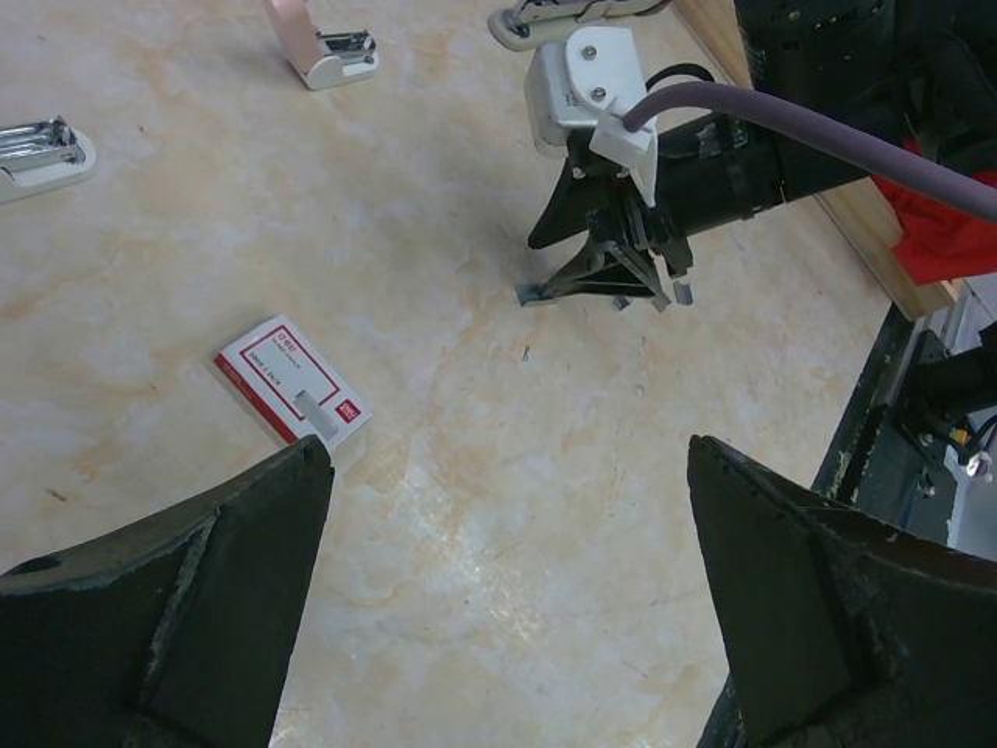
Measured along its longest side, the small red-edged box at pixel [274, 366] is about 0.07 m.
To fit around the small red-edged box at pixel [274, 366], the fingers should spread 0.04 m.
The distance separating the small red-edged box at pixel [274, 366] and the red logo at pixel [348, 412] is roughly 0.04 m.
